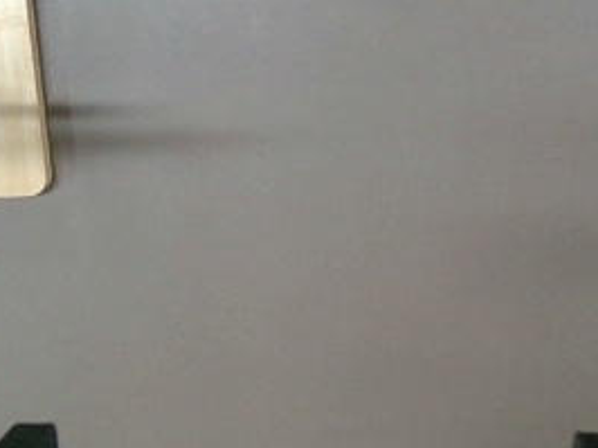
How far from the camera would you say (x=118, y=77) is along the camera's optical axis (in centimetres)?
65.4

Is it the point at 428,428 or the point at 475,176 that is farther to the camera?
the point at 428,428

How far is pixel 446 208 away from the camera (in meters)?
0.648

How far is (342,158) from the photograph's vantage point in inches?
25.53

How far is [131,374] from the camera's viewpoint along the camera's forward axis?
27.92 inches

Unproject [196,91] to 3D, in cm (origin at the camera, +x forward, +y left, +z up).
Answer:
(64.9, 7.5, 9.9)

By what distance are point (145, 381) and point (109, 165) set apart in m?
0.173

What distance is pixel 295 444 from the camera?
708mm

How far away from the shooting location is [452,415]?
0.687m

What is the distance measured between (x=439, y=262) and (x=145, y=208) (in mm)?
227

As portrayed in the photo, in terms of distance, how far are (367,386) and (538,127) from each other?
0.785 feet

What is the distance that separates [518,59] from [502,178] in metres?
0.089

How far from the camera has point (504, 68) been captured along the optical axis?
2.030 feet

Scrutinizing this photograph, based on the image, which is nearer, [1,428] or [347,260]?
[347,260]

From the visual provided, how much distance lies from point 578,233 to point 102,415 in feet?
1.311

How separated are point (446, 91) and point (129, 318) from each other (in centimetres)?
30.1

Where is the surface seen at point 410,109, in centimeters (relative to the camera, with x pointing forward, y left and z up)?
(63.4, -8.2, 8.5)

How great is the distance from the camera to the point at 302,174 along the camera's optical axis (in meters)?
0.655

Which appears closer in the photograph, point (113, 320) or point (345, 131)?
point (345, 131)

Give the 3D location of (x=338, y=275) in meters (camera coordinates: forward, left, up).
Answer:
(0.671, -0.031, -0.038)

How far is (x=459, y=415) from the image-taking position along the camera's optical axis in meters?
0.686
